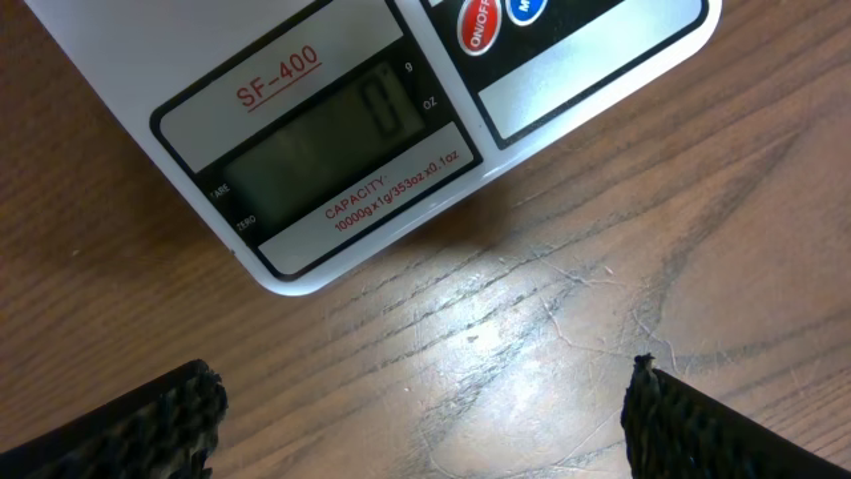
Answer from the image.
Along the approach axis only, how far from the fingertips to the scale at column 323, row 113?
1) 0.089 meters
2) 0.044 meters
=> 2) 0.044 meters
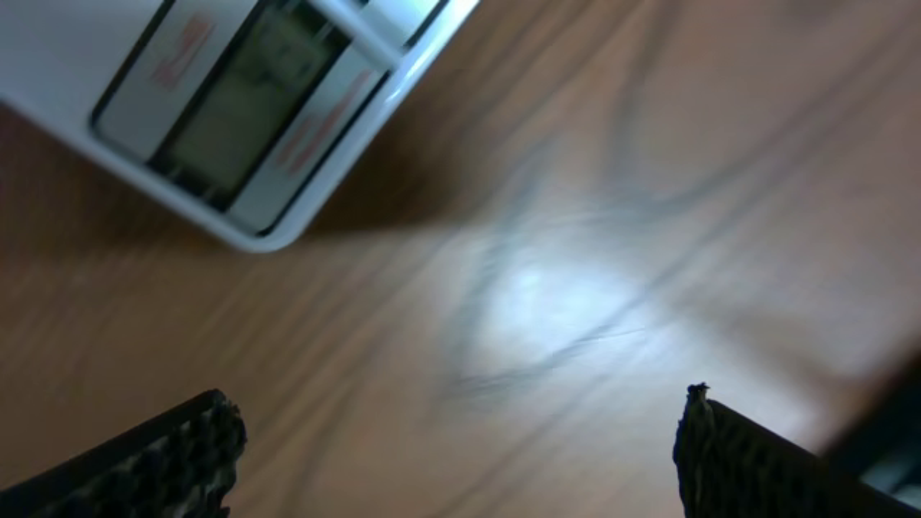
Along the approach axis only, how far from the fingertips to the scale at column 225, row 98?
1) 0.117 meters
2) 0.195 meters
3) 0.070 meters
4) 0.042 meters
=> 3) 0.070 meters
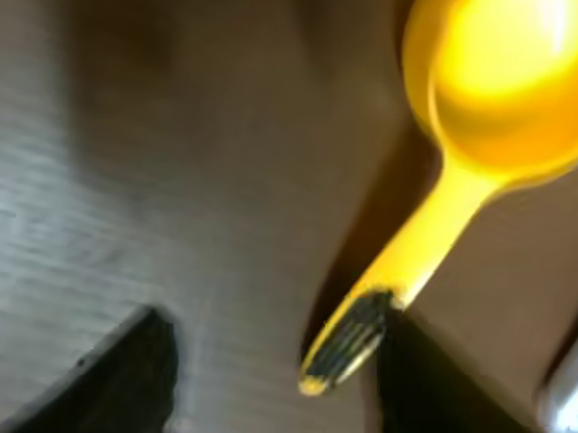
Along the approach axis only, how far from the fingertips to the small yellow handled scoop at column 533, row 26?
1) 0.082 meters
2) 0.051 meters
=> 1) 0.082 meters
